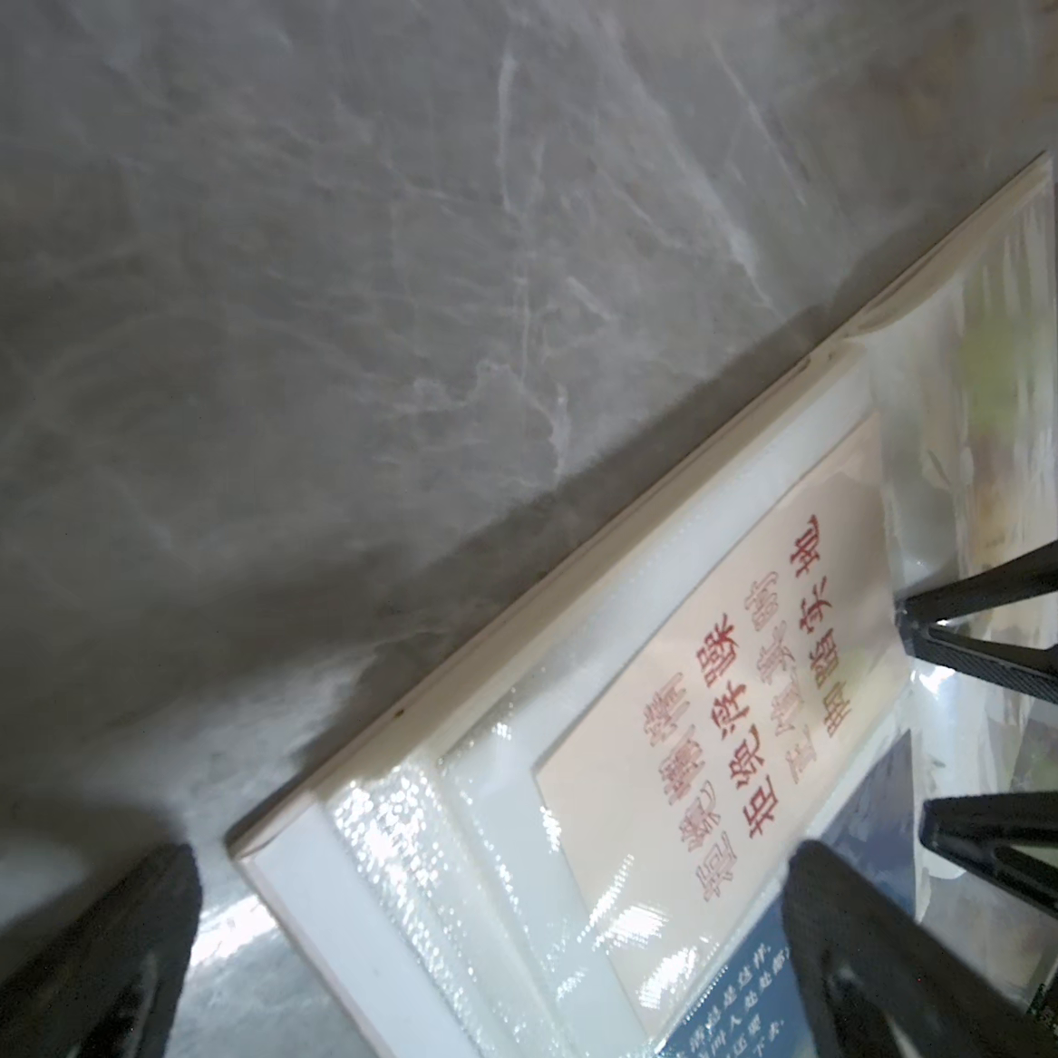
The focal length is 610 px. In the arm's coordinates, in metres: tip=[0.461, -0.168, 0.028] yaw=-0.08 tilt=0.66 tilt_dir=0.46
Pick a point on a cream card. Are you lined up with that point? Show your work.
Cream card: at (684, 783)
Going straight down, the gripper lands at: (413, 807)
Error right in the image ≈ 0.078 m
Error up in the image ≈ -0.019 m (measured parallel to the ground, though from here the point appears above the landing spot)
Image right, in the arm's axes = (cos(yaw), sin(yaw)) = (cos(-0.08), sin(-0.08)) = (0.997, -0.080)
Image up, in the arm's axes = (-sin(yaw), cos(yaw)) = (0.080, 0.997)
Move = error right · image right + error up · image up = 0.078 · (0.997, -0.080) + (-0.019) · (0.080, 0.997) = (0.076, -0.025) m
Target = tip + move = (0.461, -0.168) + (0.076, -0.025) = (0.537, -0.193) m
Length of the move = √(0.076² + (-0.025)²) = 0.080 m
Lined up (within 0.02 m)? 0.080 ≥ 0.02, so no
